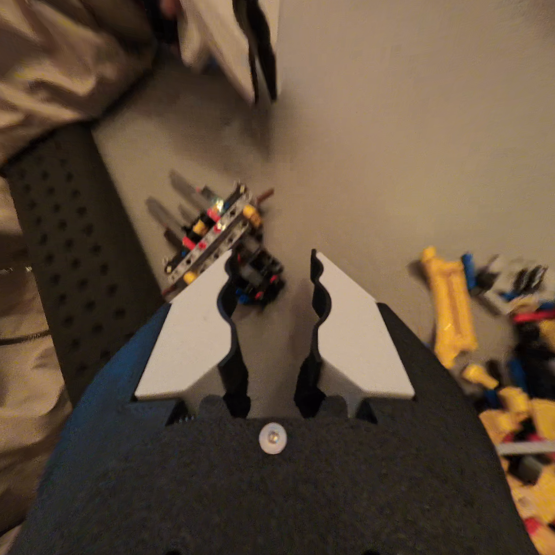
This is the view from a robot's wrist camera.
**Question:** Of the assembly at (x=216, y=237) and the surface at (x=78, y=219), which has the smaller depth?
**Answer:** The assembly at (x=216, y=237)

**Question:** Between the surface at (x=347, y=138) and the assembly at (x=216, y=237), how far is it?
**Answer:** ~13.3 centimeters

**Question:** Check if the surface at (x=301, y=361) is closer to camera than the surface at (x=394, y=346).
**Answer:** No

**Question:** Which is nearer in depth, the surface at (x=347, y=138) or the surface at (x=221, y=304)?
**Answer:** The surface at (x=221, y=304)

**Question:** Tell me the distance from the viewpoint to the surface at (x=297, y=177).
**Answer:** ~19.3 centimeters

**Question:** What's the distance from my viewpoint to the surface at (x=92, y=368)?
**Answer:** ~17.8 centimeters

